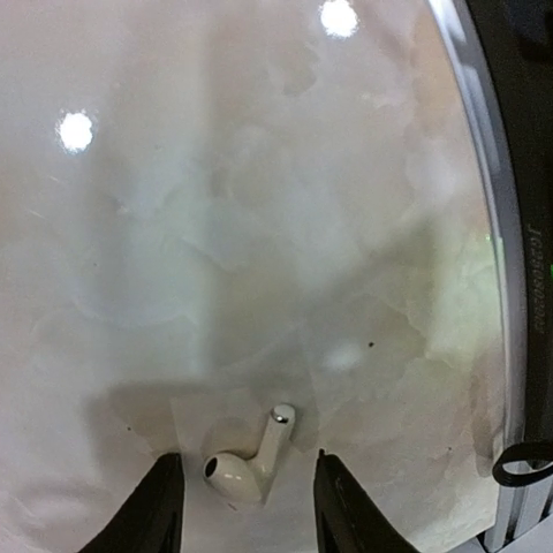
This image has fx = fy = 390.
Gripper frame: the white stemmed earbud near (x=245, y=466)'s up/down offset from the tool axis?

Up 0.3cm.

